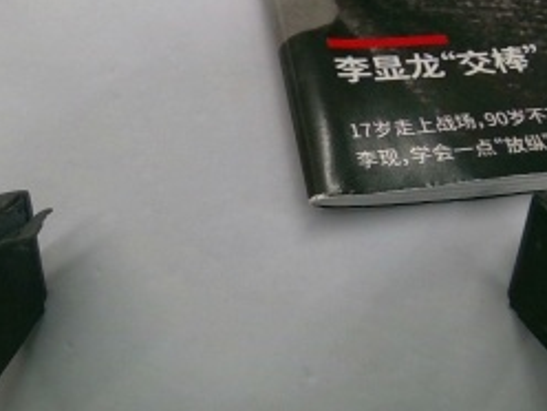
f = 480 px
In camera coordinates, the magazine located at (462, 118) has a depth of 10.8 centimetres.
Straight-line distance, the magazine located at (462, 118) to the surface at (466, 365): 5.2 centimetres.
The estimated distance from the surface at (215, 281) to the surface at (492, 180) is 6.2 centimetres.
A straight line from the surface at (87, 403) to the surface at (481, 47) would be 11.6 centimetres long.
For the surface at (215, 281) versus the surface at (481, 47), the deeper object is the surface at (481, 47).
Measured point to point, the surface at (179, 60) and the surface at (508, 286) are 9.0 centimetres apart.
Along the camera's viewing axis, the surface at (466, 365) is 9.3 centimetres out.
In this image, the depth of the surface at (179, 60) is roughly 11.8 centimetres.
